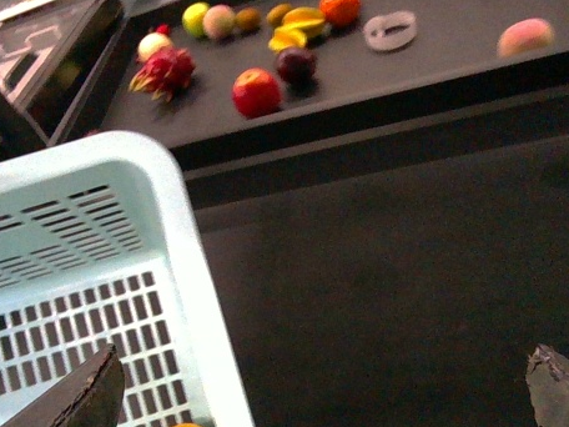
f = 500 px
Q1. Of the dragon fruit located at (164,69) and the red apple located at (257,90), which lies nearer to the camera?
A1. The red apple.

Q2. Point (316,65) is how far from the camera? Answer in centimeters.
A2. About 104.2 centimeters.

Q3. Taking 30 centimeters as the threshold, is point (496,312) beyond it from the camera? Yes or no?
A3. Yes.

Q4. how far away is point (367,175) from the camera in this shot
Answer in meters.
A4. About 0.780 meters.

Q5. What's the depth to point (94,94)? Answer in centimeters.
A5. About 119.5 centimeters.

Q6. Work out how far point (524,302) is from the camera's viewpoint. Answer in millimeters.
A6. About 565 millimeters.

